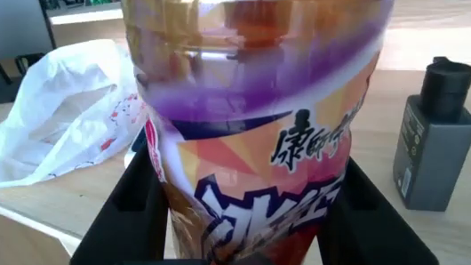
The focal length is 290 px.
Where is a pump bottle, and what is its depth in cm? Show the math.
Position in the image: (435, 143)
Endpoints: (418, 209), (454, 62)
Size in pixels = √((454 − 418)² + (209 − 62)²) = 151 px
True size ≈ 14.1 cm
Distance = focal length × true size ÷ size in pixels = 290 × 14.1 ÷ 151 = 27.1 cm
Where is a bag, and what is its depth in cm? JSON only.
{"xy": [57, 126], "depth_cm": 59.1}
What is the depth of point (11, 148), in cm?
50.4
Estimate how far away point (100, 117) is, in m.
0.44
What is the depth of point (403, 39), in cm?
52.0
